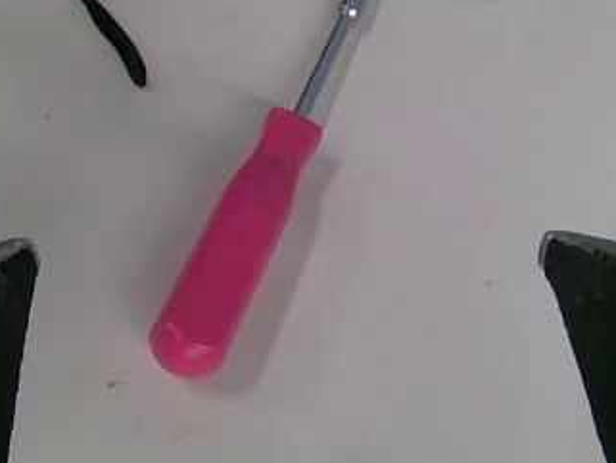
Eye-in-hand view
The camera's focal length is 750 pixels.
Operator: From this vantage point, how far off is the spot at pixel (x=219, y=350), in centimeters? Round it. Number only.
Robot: 19
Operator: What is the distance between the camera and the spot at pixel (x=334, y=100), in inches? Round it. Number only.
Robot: 10
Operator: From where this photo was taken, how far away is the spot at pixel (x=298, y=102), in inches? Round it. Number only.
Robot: 10
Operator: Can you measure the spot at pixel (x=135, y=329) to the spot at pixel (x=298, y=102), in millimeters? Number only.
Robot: 92
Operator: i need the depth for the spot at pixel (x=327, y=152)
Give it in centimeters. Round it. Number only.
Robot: 24
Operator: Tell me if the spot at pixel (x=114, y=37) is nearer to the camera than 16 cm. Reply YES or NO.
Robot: NO.
